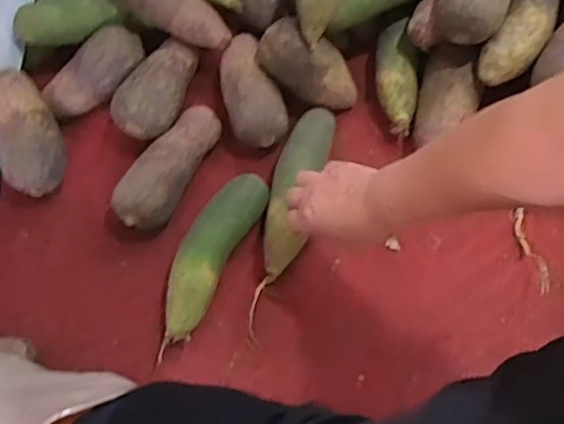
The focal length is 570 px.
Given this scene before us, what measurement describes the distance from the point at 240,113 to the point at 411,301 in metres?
0.294

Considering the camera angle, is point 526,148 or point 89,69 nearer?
point 526,148

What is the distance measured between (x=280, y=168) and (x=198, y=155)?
0.337ft

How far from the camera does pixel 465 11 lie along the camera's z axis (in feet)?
1.986

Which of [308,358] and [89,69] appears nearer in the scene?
[308,358]

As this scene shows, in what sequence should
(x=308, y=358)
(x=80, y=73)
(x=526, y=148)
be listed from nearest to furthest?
(x=526, y=148)
(x=308, y=358)
(x=80, y=73)

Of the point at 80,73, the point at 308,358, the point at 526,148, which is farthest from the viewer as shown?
the point at 80,73

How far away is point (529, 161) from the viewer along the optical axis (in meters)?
0.328

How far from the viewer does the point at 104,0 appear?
72.4 cm

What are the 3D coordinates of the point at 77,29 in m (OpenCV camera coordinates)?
(-0.256, -0.228, 0.713)

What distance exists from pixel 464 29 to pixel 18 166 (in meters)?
0.519

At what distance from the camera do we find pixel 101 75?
0.700 m

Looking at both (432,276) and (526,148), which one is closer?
(526,148)

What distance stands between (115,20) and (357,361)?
0.517 m

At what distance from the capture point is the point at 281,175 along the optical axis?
0.654m

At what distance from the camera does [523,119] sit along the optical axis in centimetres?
32.5

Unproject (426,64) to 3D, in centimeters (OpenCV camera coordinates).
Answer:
(18.0, -18.3, 71.0)

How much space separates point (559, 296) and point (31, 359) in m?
0.585

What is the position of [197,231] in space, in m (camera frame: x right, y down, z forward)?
(-0.092, 0.022, 0.625)

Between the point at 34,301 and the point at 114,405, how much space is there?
286 millimetres

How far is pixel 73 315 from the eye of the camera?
656mm

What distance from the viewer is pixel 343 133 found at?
2.354 feet

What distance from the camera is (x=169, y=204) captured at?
0.658 metres
